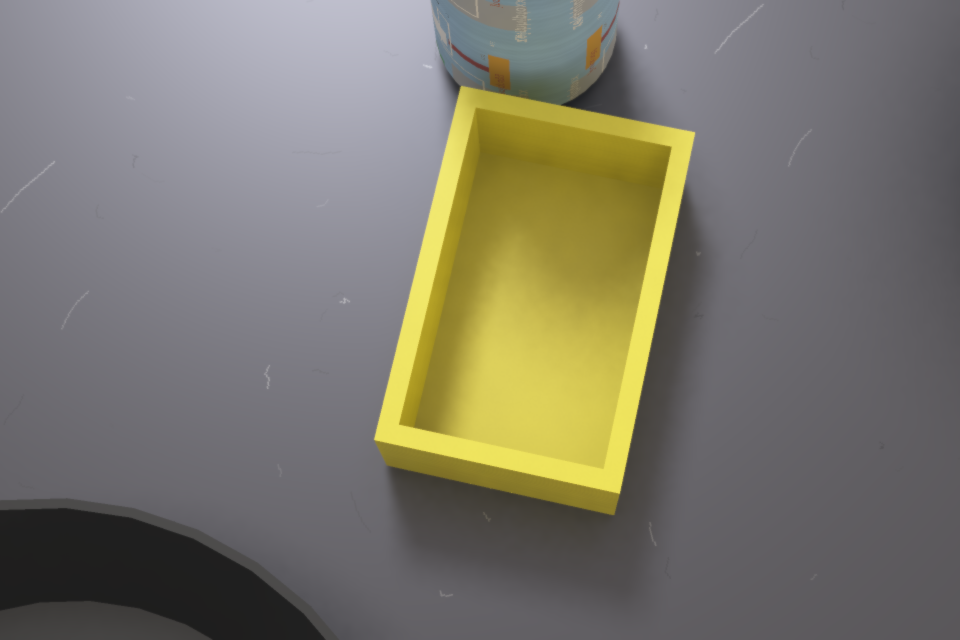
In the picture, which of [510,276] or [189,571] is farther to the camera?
[510,276]

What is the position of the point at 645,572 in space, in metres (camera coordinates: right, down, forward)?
(0.053, 0.082, 0.572)

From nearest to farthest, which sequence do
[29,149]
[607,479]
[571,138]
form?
[607,479], [571,138], [29,149]

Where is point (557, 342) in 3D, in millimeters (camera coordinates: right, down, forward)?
(26, 7, 589)

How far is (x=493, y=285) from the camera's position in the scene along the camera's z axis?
595mm

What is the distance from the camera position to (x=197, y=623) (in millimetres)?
565

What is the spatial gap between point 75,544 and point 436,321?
135 millimetres

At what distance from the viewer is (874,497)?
575 mm

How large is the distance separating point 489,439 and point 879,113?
0.176 metres

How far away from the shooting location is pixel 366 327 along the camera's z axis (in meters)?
0.596

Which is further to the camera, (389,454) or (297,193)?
(297,193)

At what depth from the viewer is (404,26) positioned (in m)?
0.623

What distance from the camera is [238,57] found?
0.622 metres

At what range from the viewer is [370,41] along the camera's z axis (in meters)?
0.622

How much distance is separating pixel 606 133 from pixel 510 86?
1.65 inches

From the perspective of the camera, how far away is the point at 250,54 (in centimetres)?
62.2
